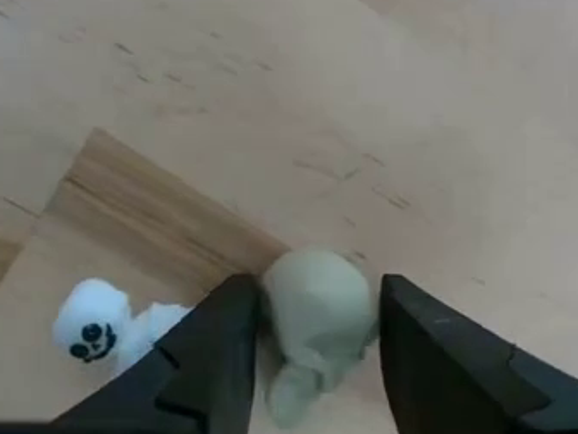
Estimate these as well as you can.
[request] I need to know which of the white ghost trinket at (95,324) and pixel (241,376) is farther from the camera. Format: JSON
[reply] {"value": "white ghost trinket at (95,324)"}
[request] For this image, is the pale grey-beige skull trinket at (315,319) less than 50 millimetres away from the camera? Format: JSON
[reply] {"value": false}
[request] Give the depth of pixel (541,24) relative to the camera. In mm, please. Format: JSON
[reply] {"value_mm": 106}
[request] Order pixel (224,107) and pixel (430,355) by distance to the camera: which is closest? Format: JSON
[reply] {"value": "pixel (430,355)"}
